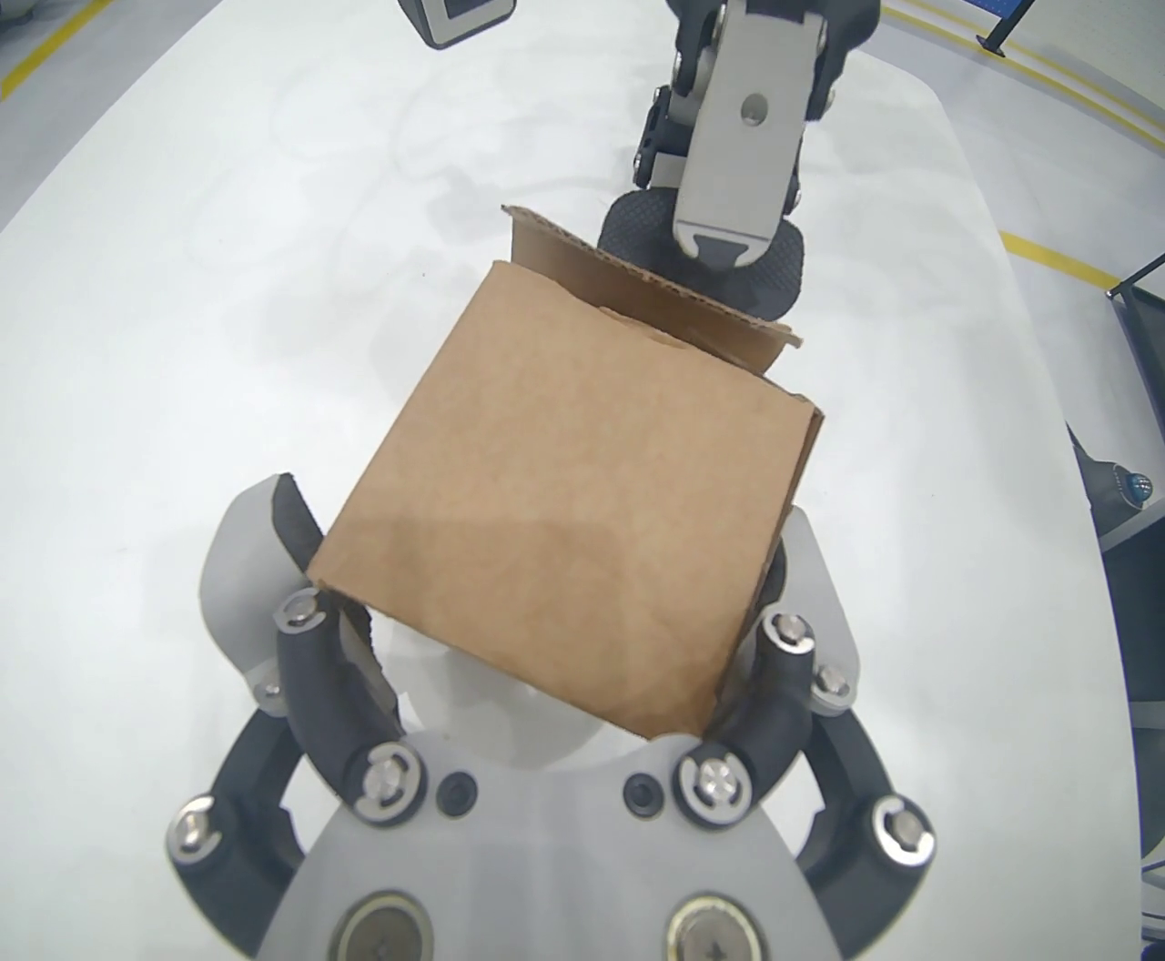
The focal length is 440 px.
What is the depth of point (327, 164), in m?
0.22
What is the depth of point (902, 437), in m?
0.22
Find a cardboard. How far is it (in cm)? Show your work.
Pixel: (572, 505)
Edge pixels: (414, 392), (769, 558)
Apparent span = √((769 − 414)² + (558 − 392)²) = 392 px
Real span ≈ 8.8 cm
Distance = focal length × real span / apparent span = 440 × 8.8 / 392 = 9.9 cm
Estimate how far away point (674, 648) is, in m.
0.09
